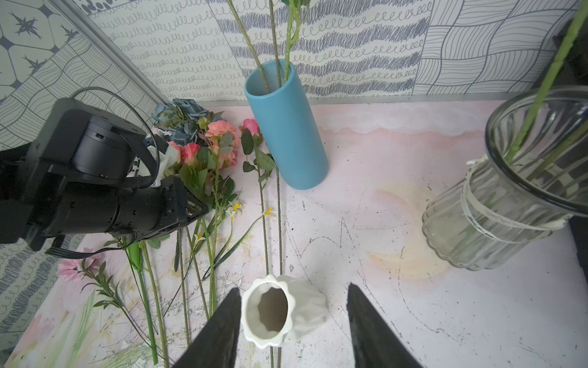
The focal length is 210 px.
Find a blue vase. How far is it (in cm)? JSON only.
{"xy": [282, 113], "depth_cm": 26.5}
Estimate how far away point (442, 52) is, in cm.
38.2
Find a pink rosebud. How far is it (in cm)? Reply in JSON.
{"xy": [190, 148], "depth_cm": 46.6}
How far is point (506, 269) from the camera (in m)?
0.279
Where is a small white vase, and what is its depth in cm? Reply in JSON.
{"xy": [274, 313], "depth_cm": 18.9}
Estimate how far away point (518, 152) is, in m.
0.181
